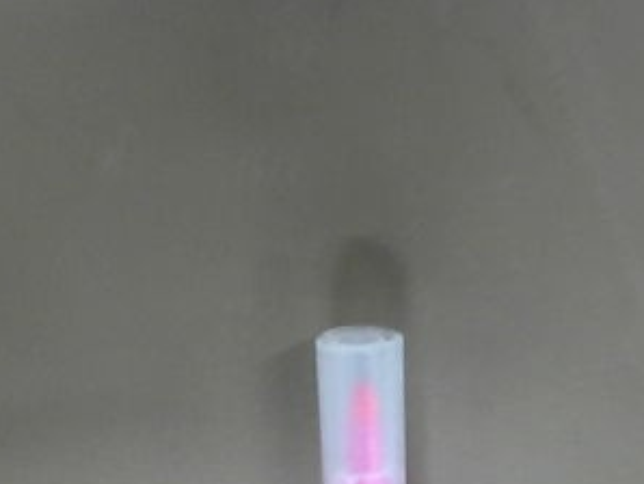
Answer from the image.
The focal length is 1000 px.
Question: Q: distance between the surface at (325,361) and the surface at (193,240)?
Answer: 1.3in

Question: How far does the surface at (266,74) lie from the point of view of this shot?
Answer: 7.3in

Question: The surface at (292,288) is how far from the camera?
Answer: 7.5in

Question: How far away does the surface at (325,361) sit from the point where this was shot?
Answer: 7.4in

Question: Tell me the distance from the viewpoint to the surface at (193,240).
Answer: 7.6in

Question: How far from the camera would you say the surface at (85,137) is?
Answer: 7.6in

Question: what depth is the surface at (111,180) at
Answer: 7.6in

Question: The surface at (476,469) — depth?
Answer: 7.6in

